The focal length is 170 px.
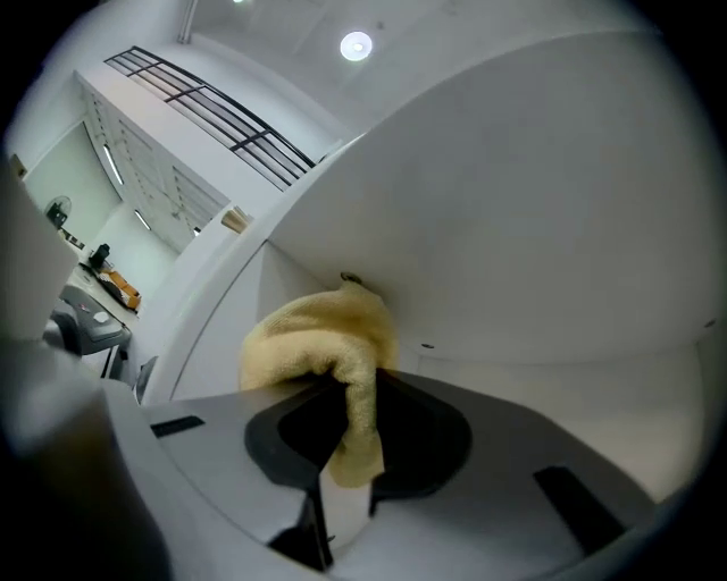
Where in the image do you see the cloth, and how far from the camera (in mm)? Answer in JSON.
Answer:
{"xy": [331, 352], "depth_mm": 85}

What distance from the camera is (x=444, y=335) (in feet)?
0.44

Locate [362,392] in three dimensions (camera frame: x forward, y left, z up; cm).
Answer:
(8.5, 0.1, -5.8)

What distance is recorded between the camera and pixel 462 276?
7.1 cm

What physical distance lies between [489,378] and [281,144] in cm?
306.8

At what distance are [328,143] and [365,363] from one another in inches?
144.38

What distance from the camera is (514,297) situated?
6.9 cm

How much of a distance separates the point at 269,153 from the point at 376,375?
285.3 centimetres

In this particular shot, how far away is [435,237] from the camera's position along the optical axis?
0.198ft

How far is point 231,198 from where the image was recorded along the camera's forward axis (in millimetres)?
1230

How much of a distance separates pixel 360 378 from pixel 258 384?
5.5 cm

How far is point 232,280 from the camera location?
0.284 ft

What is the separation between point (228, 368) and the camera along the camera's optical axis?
78 millimetres

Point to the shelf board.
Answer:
(534,216)

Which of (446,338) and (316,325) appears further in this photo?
(446,338)

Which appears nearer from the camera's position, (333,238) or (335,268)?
(333,238)

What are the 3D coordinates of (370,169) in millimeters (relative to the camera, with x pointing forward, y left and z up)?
(48, -2, 37)

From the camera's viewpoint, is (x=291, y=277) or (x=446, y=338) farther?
(x=446, y=338)

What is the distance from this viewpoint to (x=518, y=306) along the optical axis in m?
0.07
